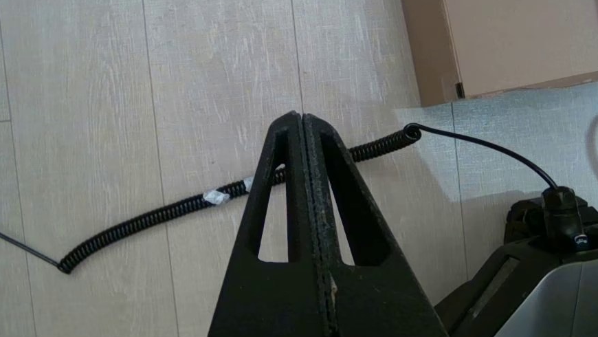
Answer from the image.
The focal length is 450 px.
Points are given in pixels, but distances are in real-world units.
[INFO] Euclidean distance the spot at column 162, row 128 to the spot at column 515, row 74: 49.3 cm
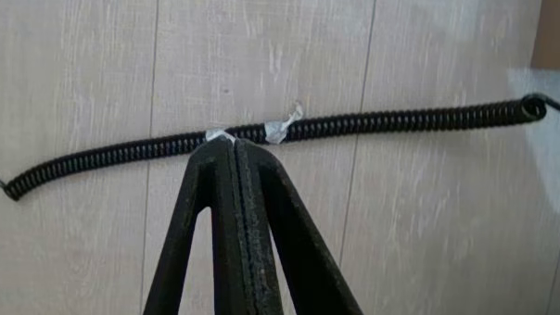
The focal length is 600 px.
[INFO] Euclidean distance the spot at column 366, row 231 to the spot at column 90, row 283: 30.2 cm
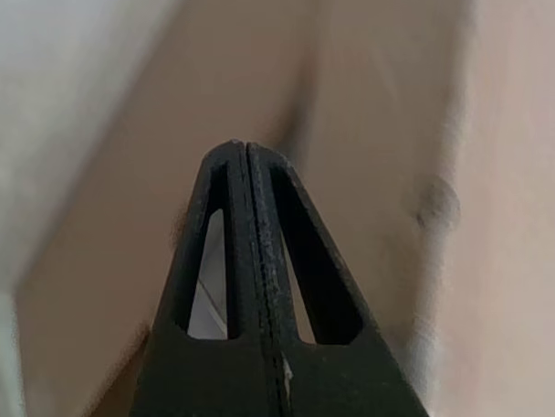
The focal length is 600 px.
[INFO] Euclidean distance the spot at column 11, row 218 to the spot at column 63, row 89: 8.8 cm
